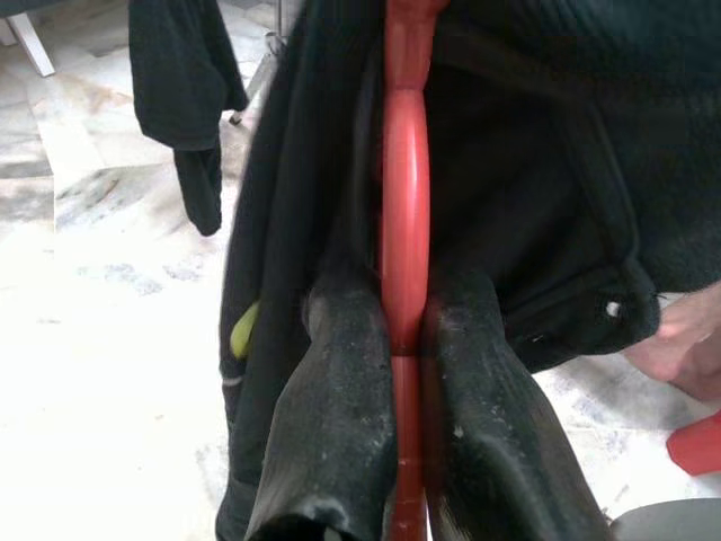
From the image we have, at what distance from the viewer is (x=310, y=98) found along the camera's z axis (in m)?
0.094

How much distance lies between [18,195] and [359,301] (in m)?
1.318

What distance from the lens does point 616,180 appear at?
0.091 m

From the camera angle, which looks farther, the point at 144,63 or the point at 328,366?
the point at 144,63

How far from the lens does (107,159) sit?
1.184 metres

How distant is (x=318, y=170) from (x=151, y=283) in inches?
37.98

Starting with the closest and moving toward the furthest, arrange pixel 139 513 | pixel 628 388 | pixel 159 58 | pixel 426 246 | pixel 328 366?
pixel 328 366
pixel 426 246
pixel 159 58
pixel 139 513
pixel 628 388

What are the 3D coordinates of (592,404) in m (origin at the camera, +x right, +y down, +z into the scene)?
(0.444, 0.253, 0.880)

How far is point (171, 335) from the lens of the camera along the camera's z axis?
2.932ft

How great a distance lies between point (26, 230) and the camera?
3.373 feet

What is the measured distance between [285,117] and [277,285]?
0.042 m

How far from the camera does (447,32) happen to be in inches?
3.25

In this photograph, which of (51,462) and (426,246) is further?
(51,462)

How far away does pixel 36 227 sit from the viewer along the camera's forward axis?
103.5 centimetres

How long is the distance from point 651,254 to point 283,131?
86mm

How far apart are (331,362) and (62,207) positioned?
4.093 feet

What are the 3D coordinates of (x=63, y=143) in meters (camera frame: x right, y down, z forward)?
(-0.799, -0.347, 1.208)

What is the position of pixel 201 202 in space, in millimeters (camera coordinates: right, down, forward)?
(-314, -138, 884)

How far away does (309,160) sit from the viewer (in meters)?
0.102

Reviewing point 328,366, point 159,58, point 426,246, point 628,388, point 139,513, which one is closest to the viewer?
point 328,366

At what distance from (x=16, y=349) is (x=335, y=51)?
1.026 m

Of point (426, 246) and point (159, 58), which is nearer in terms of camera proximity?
point (426, 246)

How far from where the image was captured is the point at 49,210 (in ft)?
3.501
